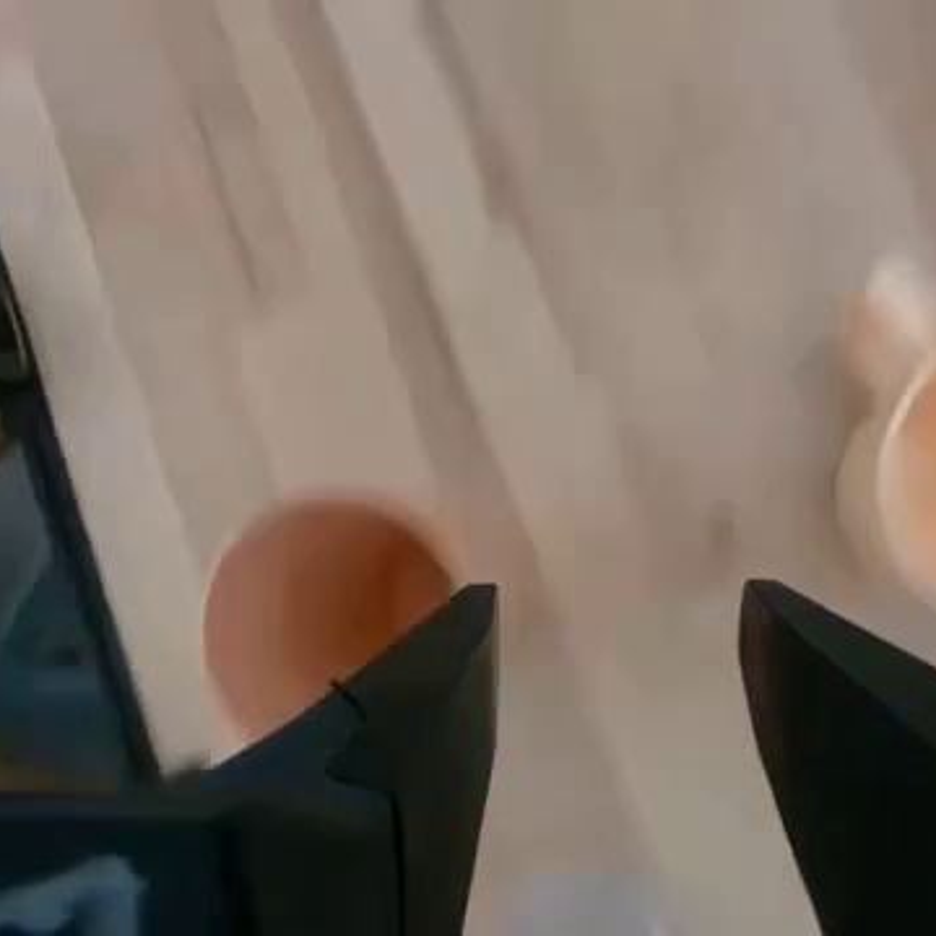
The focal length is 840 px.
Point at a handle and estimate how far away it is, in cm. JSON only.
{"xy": [893, 326], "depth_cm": 24.4}
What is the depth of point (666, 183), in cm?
33.5
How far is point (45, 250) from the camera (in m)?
0.386
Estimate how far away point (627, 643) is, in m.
0.328
